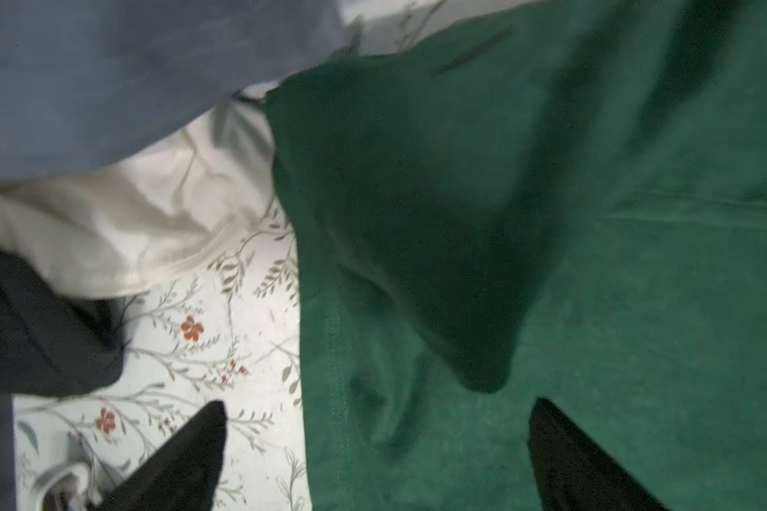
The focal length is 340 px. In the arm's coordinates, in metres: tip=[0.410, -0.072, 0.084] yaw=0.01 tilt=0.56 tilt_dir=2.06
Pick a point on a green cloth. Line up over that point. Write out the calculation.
Green cloth: at (651, 123)
Going straight down, the gripper lands at: (410, 350)
Error right in the image ~ 0.086 m
Error up in the image ~ 0.084 m
Image right, in the arm's axes = (cos(yaw), sin(yaw)) = (cos(0.01), sin(0.01)) = (1.000, 0.010)
Image up, in the arm's axes = (-sin(yaw), cos(yaw)) = (-0.010, 1.000)
Move = error right * image right + error up * image up = 0.086 * (1.000, 0.010) + 0.084 * (-0.010, 1.000) = (0.085, 0.085) m
Goal = tip + move = (0.410, -0.072) + (0.085, 0.085) = (0.495, 0.013) m
Distance to move = sqrt(0.085**2 + 0.085**2) = 0.120 m
Lined up already (within 0.02 m)? 0.120 >= 0.02, so no
